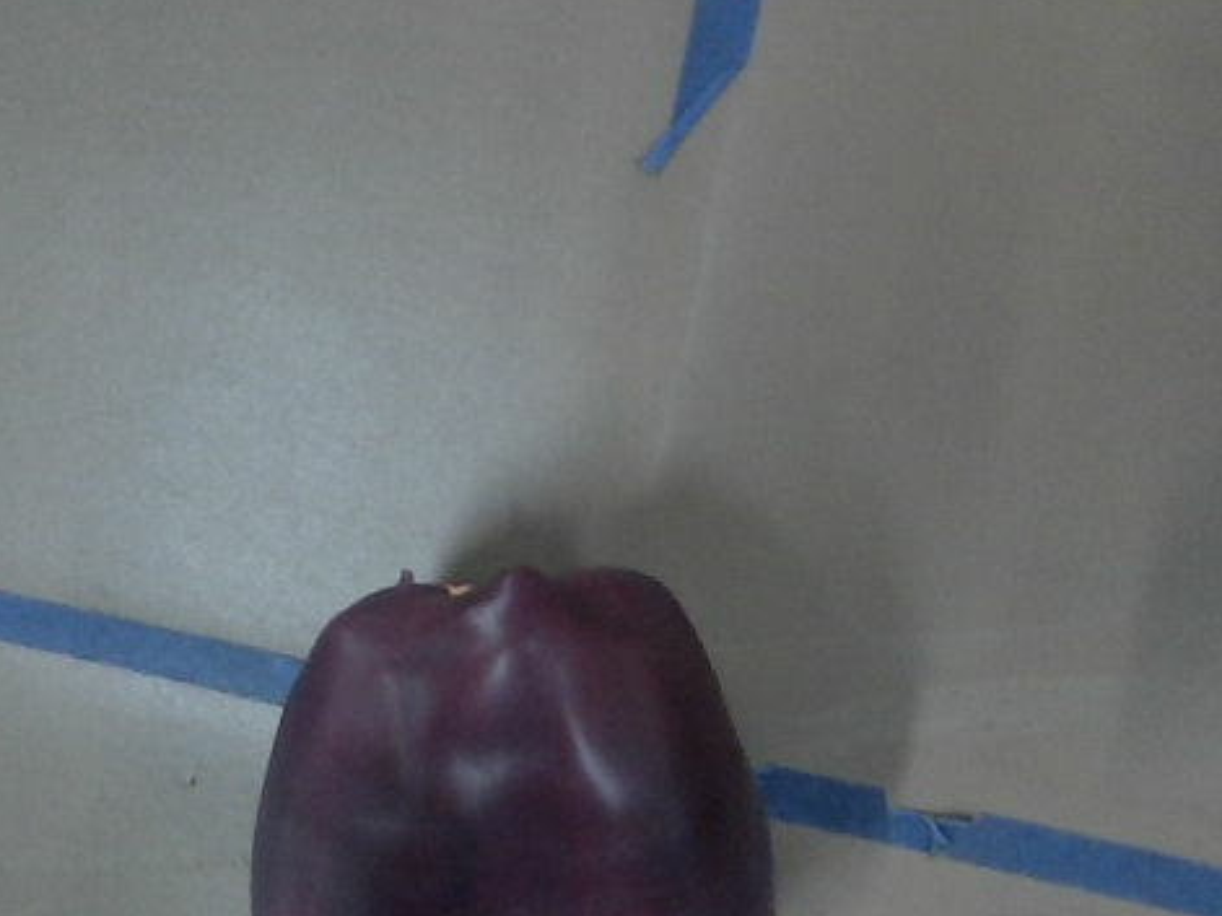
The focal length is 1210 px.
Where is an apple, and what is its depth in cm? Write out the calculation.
Position in the image: (512, 878)
Opposite edges: (252, 856), (771, 856)
Apparent size = 771 - 252 = 519 px
Actual size ≈ 7.3 cm
Depth = focal length · actual size / apparent size = 1210 · 7.3 / 519 = 17.0 cm
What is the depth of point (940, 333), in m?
0.190
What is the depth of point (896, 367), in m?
0.192
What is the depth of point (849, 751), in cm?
20.6
